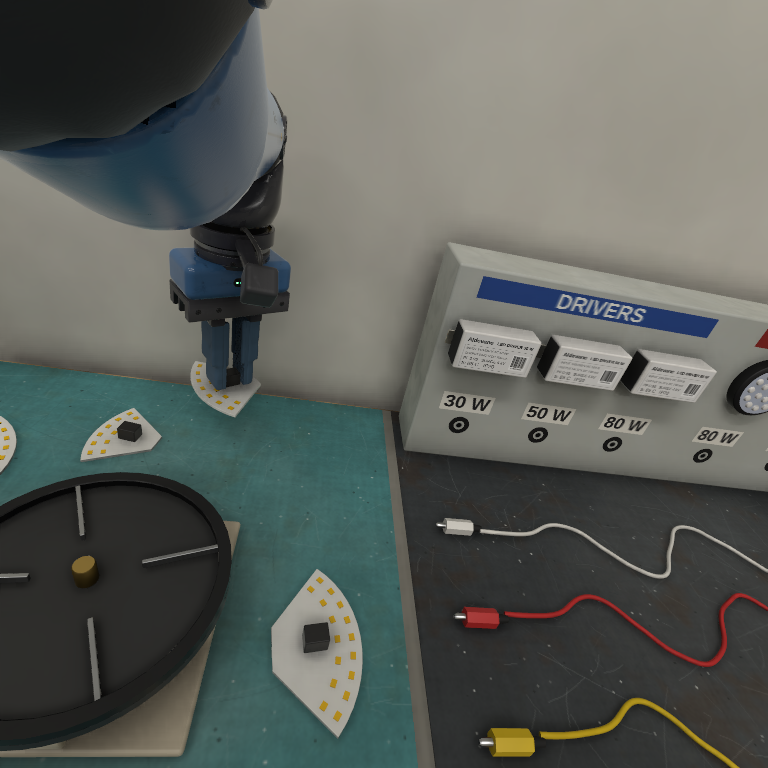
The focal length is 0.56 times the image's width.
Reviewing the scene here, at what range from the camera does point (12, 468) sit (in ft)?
1.333

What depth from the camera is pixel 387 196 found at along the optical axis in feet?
1.544

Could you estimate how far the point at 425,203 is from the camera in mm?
477

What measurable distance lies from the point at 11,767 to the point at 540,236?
1.958 ft

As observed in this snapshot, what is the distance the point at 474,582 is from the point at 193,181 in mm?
392

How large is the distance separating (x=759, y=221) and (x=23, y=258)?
82.0 cm

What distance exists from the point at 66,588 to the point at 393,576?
0.794ft

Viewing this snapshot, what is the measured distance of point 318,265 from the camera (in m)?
0.507

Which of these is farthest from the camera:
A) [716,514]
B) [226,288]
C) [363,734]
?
[716,514]

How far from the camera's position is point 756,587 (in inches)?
18.58

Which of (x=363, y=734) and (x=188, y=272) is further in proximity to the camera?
(x=188, y=272)

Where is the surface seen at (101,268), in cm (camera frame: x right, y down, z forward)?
(-31.2, -12.7, 49.3)

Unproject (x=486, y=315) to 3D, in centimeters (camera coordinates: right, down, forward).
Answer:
(10.2, -6.8, 44.4)

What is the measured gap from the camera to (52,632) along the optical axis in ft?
0.886

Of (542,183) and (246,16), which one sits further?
(542,183)

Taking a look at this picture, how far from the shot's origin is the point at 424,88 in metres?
0.420

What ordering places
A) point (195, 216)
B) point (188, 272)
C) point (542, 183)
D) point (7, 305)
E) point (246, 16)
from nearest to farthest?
point (246, 16), point (195, 216), point (188, 272), point (542, 183), point (7, 305)

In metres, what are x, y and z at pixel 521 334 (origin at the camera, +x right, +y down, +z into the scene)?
(0.136, -0.049, 0.441)

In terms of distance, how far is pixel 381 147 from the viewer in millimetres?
445

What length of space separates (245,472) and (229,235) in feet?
0.769

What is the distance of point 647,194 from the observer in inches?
19.15

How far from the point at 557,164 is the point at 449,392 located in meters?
0.262

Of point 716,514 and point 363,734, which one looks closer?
point 363,734
